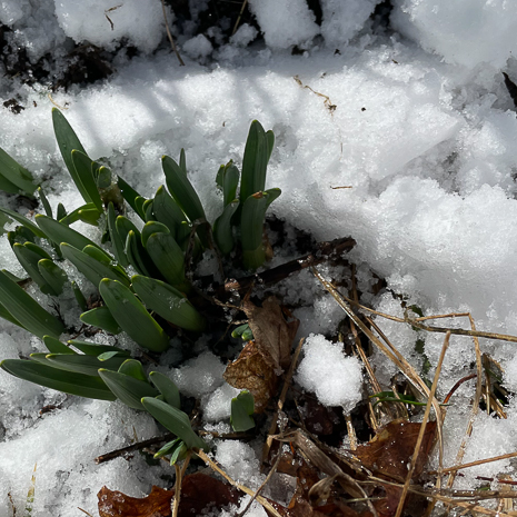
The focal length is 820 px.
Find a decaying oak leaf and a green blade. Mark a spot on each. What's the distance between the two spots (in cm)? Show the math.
Decaying oak leaf: at (160, 504), depth: about 41.2 cm
Green blade: at (57, 378), depth: about 42.2 cm
Gap across the image: about 8.2 cm
Depth gap = 42.2 - 41.2 = 1.0 cm
Distance = sqrt(gap across the image^2 + depth gap^2) = sqrt(8.2^2 + 1.0^2) = 8.3 cm
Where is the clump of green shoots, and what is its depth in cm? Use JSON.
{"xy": [109, 262], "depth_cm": 42.5}
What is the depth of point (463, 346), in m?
0.424
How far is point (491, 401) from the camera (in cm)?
41.2
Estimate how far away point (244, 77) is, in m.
0.486
